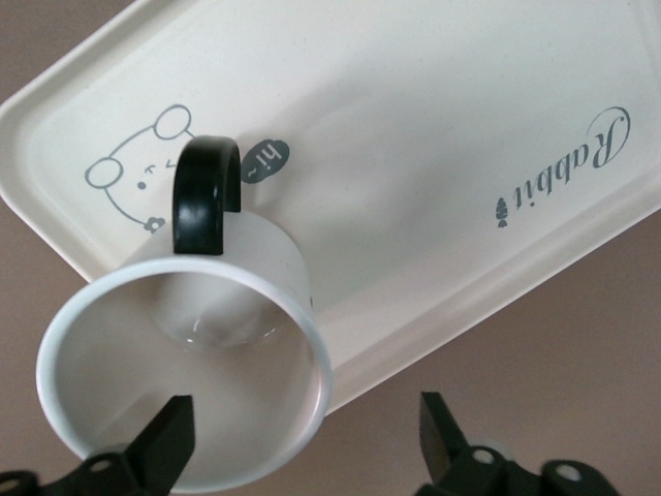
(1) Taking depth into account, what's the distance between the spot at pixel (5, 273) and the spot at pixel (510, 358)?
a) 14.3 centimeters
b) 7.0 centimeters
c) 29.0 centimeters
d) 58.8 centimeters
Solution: c)
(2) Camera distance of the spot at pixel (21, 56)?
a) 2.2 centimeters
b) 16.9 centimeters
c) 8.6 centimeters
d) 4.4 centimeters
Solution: b)
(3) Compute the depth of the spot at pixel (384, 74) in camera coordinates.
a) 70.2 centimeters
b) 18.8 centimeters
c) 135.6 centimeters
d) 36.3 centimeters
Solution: b)
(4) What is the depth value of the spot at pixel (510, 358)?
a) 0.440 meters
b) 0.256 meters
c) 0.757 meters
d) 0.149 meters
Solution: b)
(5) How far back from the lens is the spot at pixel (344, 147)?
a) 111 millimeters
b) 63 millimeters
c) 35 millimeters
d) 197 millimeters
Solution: d)
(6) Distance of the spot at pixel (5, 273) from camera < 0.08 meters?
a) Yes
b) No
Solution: b)
